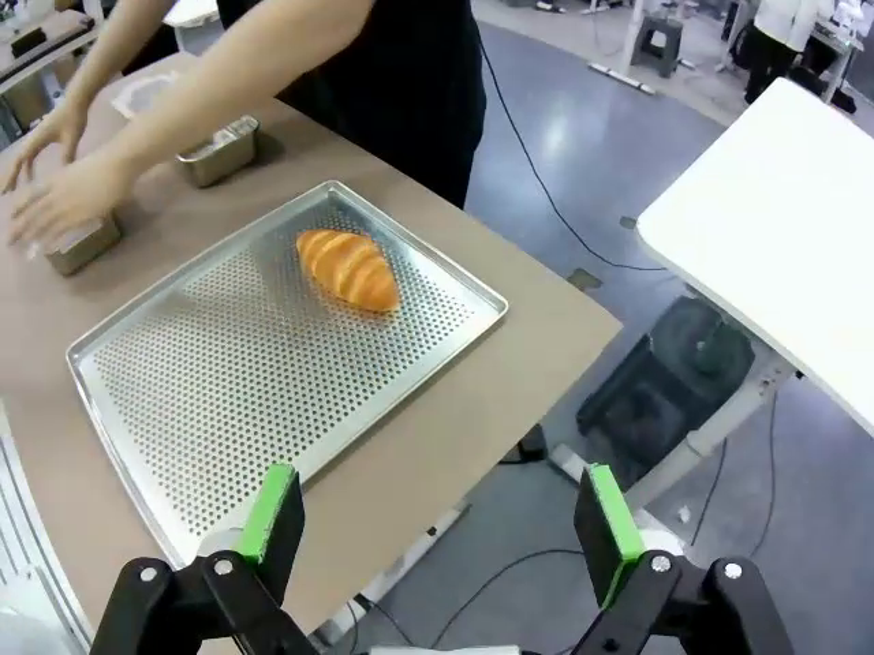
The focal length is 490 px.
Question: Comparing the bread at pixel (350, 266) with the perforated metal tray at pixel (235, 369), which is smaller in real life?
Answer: bread

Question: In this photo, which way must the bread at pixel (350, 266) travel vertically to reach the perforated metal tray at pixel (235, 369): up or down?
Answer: down

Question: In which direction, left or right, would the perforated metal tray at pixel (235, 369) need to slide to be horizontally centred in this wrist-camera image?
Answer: right

